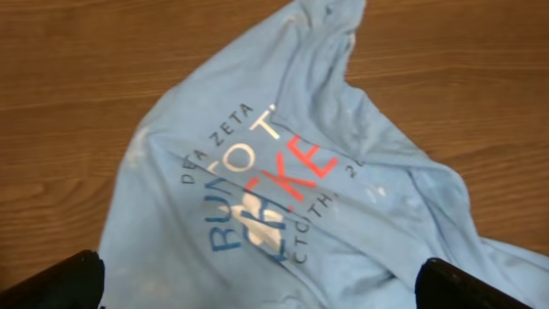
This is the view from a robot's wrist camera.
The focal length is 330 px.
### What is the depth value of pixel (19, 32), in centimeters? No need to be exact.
Close to 37 cm.

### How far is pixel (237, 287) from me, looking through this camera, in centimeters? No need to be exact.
Approximately 35 cm.

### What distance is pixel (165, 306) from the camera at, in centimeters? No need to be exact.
Somewhere near 34 cm.

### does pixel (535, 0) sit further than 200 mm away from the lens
Yes

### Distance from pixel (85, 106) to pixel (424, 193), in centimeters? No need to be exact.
roughly 40 cm

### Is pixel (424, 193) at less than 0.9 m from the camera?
Yes

